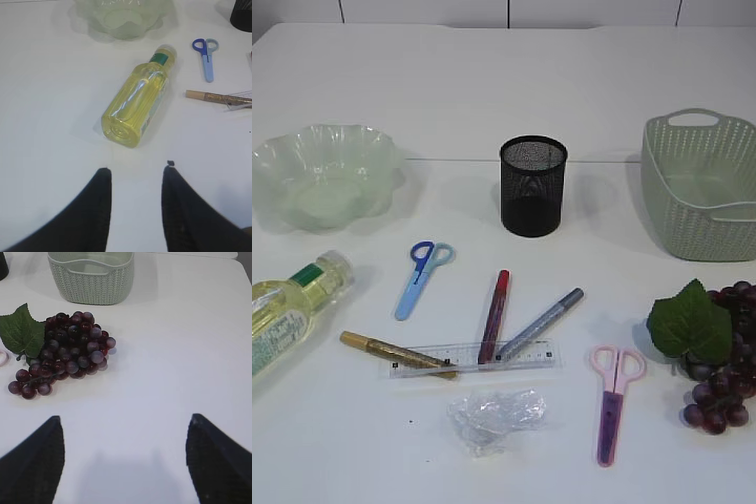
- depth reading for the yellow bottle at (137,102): 37.8cm.
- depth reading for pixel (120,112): 36.6cm.
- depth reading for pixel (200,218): 7.7cm.
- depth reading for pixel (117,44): 54.4cm.
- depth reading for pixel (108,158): 39.0cm.
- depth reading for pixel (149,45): 54.0cm.
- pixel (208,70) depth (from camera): 48.7cm.
